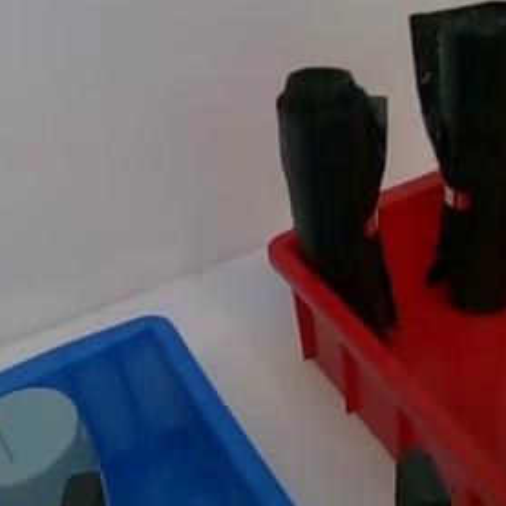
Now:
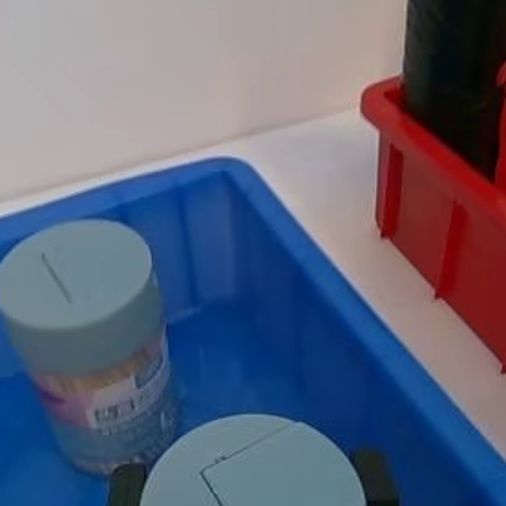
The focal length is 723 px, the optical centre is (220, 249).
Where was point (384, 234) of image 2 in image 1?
[307, 356]
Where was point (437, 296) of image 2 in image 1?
[349, 411]
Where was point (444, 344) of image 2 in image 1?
[354, 455]
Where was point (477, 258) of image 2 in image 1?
[367, 382]
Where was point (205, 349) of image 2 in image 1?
[151, 476]
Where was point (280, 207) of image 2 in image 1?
[191, 358]
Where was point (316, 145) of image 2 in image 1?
[255, 275]
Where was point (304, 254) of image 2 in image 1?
[206, 400]
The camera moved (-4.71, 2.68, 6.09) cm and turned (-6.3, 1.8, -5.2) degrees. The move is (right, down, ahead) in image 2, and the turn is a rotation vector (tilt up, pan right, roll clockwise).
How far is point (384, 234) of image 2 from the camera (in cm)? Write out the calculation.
Match in image 1: (307, 356)
Lens distortion: small
Corrected for the turn = (307, 356) rotated by (6.3, -1.8, 5.2) degrees = (277, 282)
Shift in x = 277 - 384 = -107 px
Pixels from centre = 277 - 220 = 57 px
Depth = (focal length * move right - pixels from centre * move ahead) / shift = (723 * (-4.71) - 57 * 6.09) / (-107) = (-3405.33 - 347.13) / (-107) = -3752.46 / (-107) = 35.1 cm
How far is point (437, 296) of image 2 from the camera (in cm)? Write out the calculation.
Match in image 1: (349, 411)
Lens distortion: small
Corrected for the turn = (349, 411) rotated by (6.3, -1.8, 5.2) degrees = (312, 338)
Shift in x = 312 - 437 = -125 px
Pixels from centre = 312 - 220 = 92 px
Depth = (focal length * move right - pixels from centre * move ahead) / shift = (723 * (-4.71) - 92 * 6.09) / (-125) = (-3405.33 - 560.28) / (-125) = -3965.61 / (-125) = 31.7 cm
